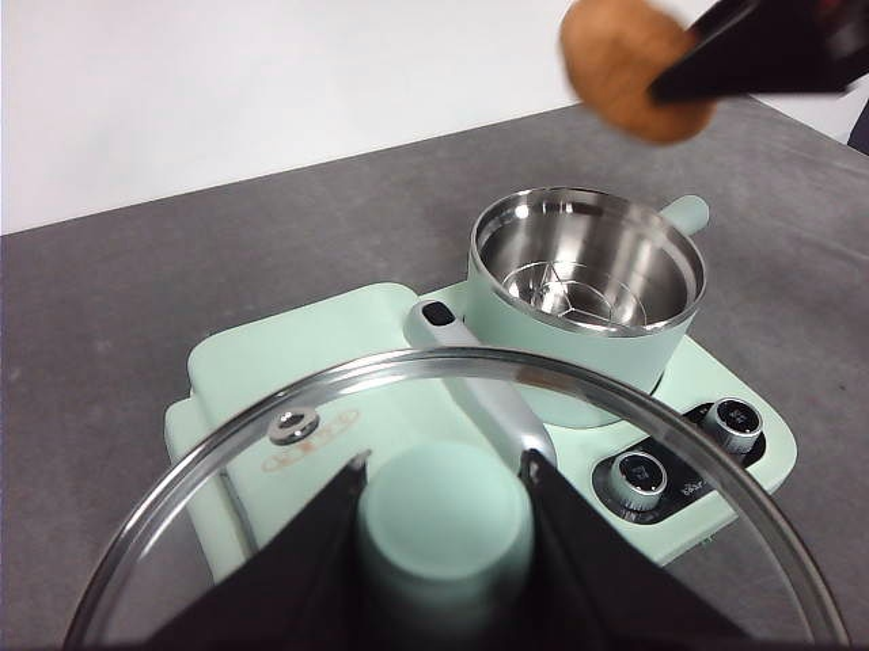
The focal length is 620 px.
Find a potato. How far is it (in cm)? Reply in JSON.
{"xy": [633, 68], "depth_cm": 23.5}
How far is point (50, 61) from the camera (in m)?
0.537
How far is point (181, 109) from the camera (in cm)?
62.3
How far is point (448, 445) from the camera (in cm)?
10.8
